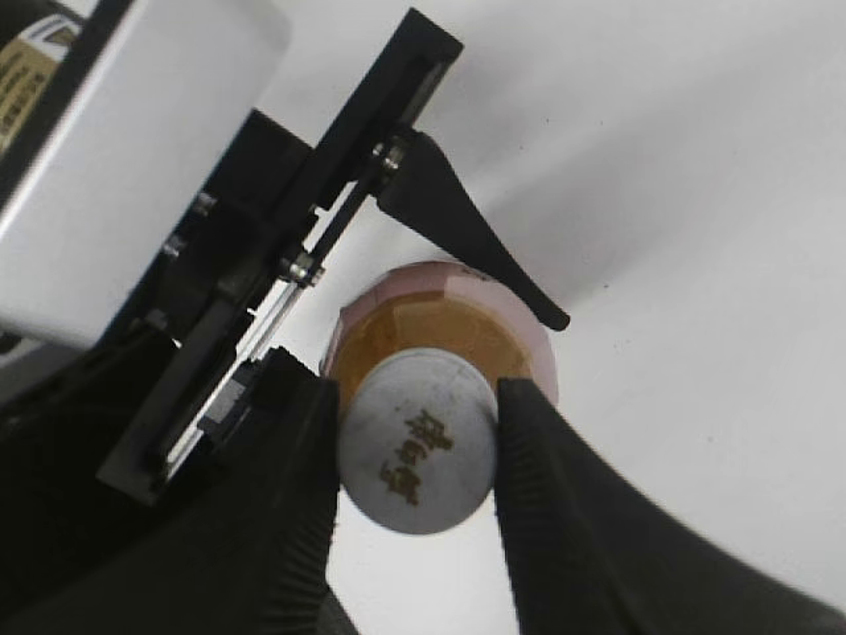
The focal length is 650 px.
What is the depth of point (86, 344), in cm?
11.0
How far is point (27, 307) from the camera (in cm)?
10.1
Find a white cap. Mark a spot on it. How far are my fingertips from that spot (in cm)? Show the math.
Where the fingertips would meet: pixel (419, 429), depth ≈ 12.1 cm
White cap: pixel (418, 426), depth ≈ 11.1 cm
Ahead = object depth - fingertip depth = 11.1 - 12.1 = -1.0 cm
Right of the fingertips ≈ 0.0 cm
Down from the fingertips ≈ -0.3 cm
Total distance = √(ahead² + right² + down²) = √((-1.0)² + 0.0² + (-0.3)²) = 1.0 cm
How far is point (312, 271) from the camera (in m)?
0.164
